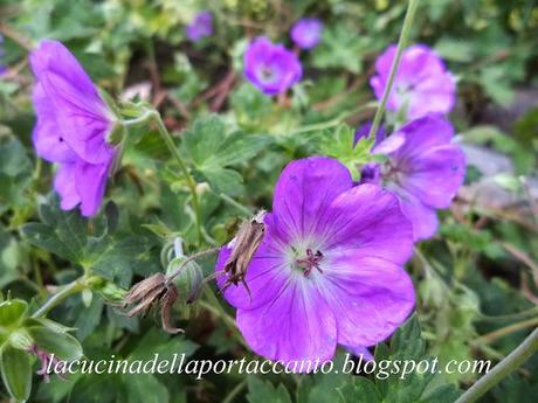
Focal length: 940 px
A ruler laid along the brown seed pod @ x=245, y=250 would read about 0.017 metres.
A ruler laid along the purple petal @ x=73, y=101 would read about 0.030 metres.
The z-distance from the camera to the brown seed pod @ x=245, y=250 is 0.181 metres.
